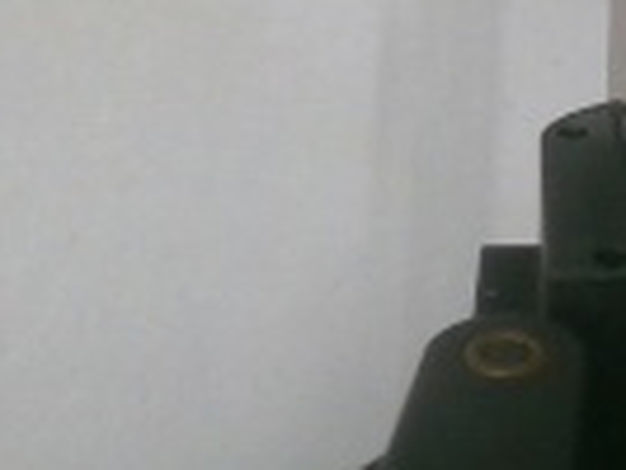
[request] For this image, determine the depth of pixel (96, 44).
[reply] about 17.1 cm
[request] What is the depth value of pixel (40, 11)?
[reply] about 17.3 cm
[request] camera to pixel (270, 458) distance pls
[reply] about 16.2 cm
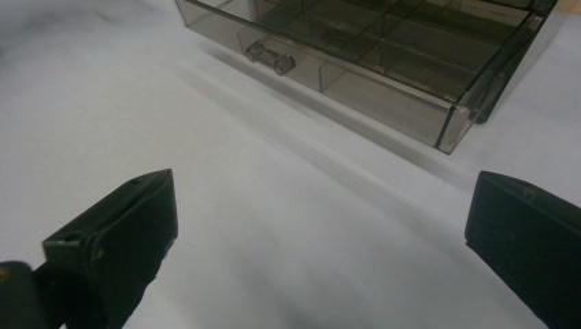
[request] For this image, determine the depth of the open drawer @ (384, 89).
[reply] about 14.5 cm
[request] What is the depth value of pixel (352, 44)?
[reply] about 22.8 cm
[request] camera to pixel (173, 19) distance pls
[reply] about 32.7 cm
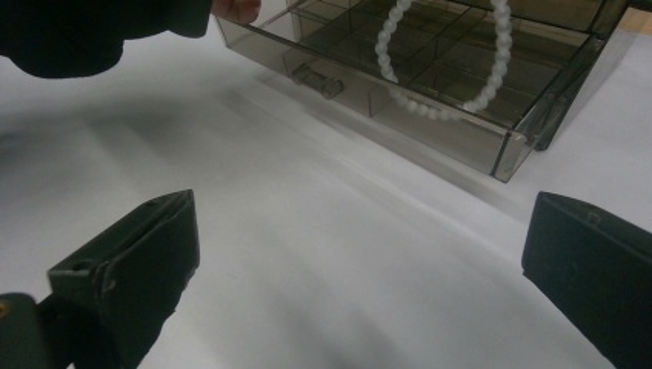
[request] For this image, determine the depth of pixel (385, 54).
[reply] about 24.8 cm
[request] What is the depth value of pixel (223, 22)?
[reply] about 24.0 cm
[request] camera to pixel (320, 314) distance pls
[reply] about 15.5 cm
